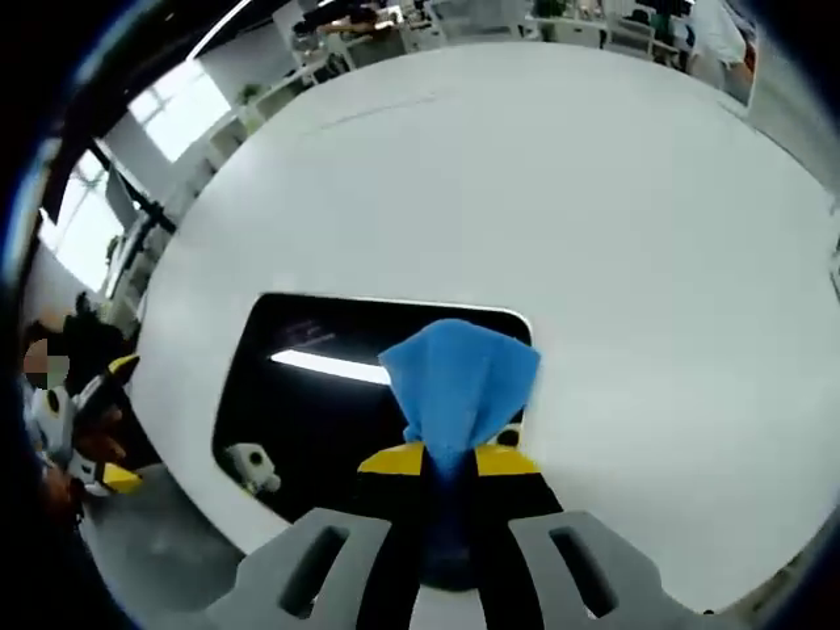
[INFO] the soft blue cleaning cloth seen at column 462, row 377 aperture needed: 0.055 m.
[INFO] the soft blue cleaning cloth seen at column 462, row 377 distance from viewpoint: 0.107 m.
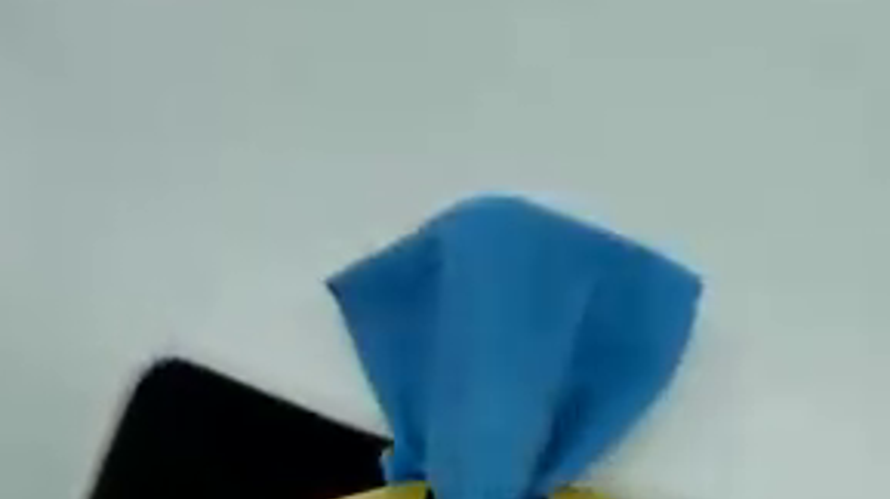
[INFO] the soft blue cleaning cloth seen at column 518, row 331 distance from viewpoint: 0.108 m.
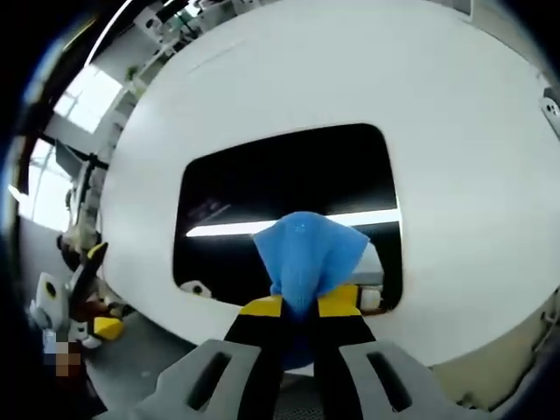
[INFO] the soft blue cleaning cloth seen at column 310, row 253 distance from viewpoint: 0.101 m.
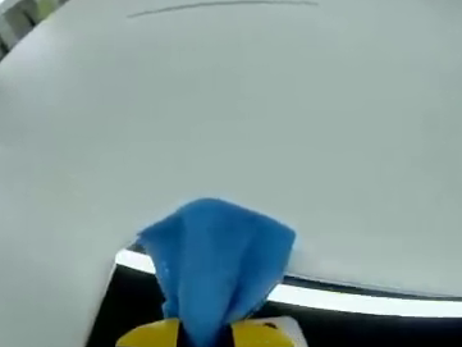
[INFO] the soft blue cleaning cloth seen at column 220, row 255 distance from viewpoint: 0.107 m.
